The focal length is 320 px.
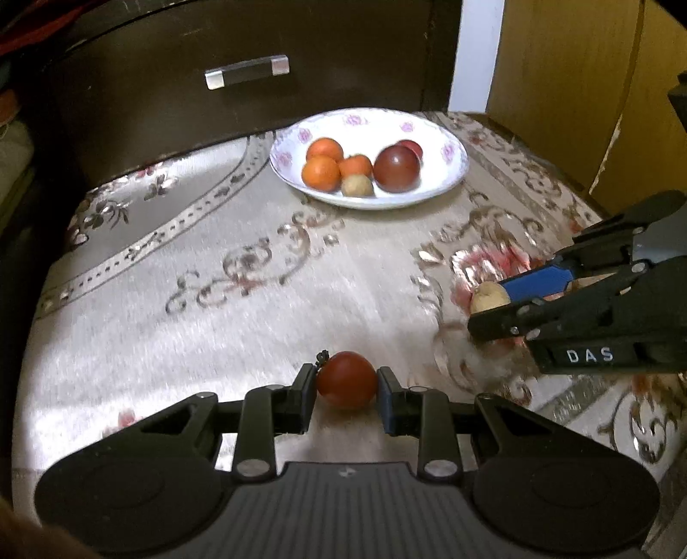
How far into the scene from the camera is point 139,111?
9.99 inches

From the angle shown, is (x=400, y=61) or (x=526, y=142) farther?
(x=526, y=142)

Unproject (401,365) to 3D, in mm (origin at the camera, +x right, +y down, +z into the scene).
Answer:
(32, 38, 177)

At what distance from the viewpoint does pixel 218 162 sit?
0.310m

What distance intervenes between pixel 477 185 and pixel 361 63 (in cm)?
20.0

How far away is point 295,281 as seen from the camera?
0.216m

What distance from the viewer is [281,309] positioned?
20.1 centimetres

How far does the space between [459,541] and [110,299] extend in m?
0.266

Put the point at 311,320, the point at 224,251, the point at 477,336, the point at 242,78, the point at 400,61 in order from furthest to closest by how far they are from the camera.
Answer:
the point at 400,61
the point at 242,78
the point at 224,251
the point at 311,320
the point at 477,336

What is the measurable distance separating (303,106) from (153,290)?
0.882ft

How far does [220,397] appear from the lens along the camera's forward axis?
6.44 inches

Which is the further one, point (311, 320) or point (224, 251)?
point (224, 251)

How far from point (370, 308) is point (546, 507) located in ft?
0.544

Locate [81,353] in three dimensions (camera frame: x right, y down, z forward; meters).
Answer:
(-0.193, 0.041, 0.172)

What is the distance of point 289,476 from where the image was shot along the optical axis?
5.7 cm

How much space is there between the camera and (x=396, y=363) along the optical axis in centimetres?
17.8

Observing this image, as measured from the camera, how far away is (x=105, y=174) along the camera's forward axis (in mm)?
289

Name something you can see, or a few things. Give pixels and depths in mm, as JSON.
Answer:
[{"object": "metal handle", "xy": [247, 71], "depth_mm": 259}, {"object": "white flowered plate", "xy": [455, 151], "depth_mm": 268}, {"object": "dark red tomato", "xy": [397, 168], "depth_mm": 239}, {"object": "small red tomato", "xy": [347, 379], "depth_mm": 137}]
